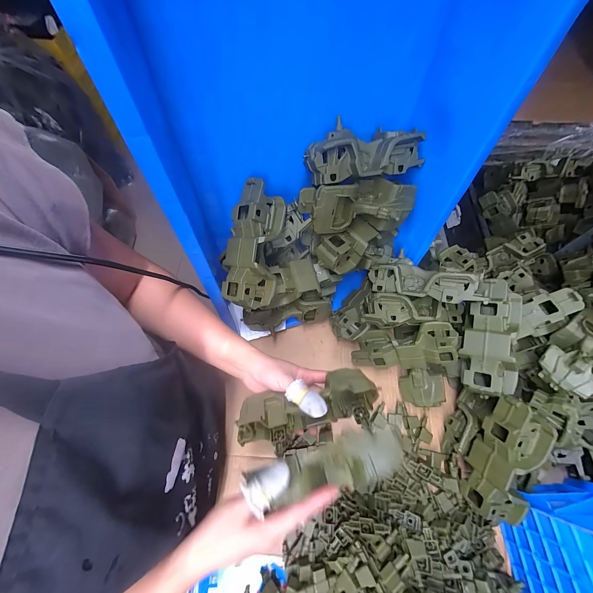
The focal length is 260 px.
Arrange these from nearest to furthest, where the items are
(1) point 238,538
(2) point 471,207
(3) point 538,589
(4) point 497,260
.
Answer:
(1) point 238,538
(3) point 538,589
(4) point 497,260
(2) point 471,207

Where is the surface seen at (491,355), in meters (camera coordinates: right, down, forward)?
(0.310, 0.094, 0.415)

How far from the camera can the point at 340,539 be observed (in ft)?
1.278

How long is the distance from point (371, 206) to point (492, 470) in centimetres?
44.2

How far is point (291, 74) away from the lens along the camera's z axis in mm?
344

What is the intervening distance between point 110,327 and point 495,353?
1.671 feet

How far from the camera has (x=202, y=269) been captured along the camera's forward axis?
1.127 ft

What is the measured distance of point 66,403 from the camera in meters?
0.154

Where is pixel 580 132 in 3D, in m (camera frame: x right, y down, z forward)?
(1.133, -0.653, 1.037)

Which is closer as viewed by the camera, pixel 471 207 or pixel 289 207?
pixel 289 207

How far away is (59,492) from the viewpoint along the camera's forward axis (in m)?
0.150

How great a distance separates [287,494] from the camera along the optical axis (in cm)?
27.1

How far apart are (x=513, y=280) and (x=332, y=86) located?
1.644 ft

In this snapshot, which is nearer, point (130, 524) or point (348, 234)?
point (130, 524)

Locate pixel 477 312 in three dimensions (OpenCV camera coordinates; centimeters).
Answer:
(30.1, 2.7, 43.4)

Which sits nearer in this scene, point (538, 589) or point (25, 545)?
point (25, 545)

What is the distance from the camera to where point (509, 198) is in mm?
732

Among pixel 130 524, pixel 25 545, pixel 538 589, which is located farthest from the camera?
pixel 538 589

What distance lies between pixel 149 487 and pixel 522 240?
769 millimetres

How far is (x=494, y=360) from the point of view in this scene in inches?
16.12

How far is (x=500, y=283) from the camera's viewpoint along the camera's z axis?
1.409 feet

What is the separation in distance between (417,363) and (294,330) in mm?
261

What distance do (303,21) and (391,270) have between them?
34.9 cm
